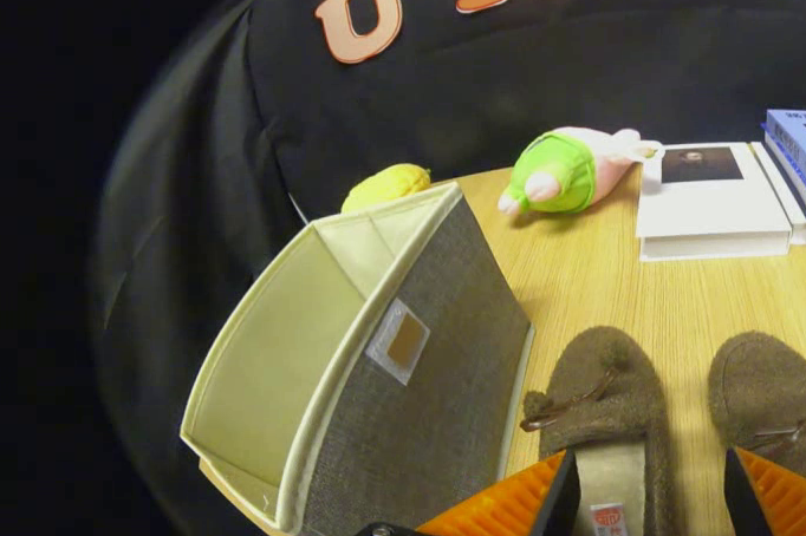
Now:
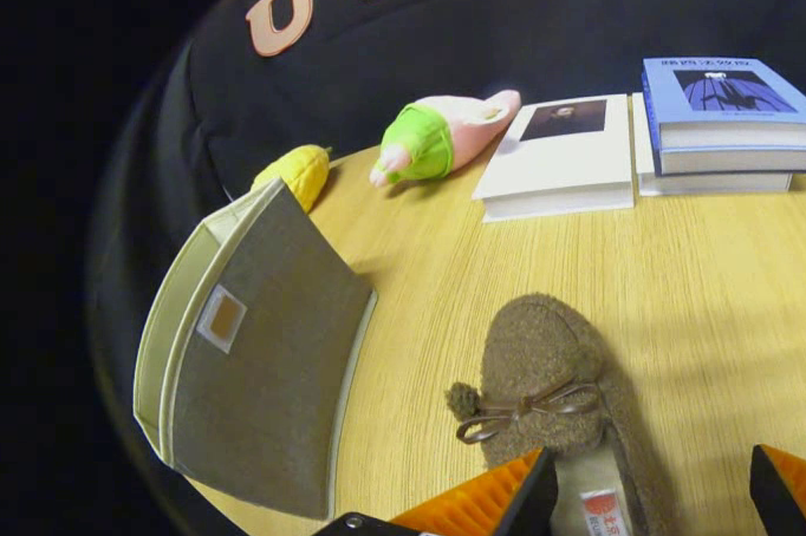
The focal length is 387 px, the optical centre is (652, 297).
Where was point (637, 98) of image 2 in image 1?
[758, 147]
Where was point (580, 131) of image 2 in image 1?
[722, 178]
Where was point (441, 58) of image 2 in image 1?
[549, 88]
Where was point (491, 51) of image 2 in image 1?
[602, 86]
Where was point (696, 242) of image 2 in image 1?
out of view
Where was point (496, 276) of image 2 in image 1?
[672, 316]
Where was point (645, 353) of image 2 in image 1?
out of view
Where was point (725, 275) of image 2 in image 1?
out of view
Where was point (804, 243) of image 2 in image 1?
out of view
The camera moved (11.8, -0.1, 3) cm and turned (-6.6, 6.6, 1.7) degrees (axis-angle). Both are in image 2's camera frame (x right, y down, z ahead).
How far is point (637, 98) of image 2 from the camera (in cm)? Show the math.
Same point in image 1: (758, 147)
Lens distortion: too large to triangulate
Depth ≈ 49.7 cm
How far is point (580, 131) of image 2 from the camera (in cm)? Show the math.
Same point in image 1: (722, 178)
Lens distortion: too large to triangulate
Depth ≈ 42.7 cm
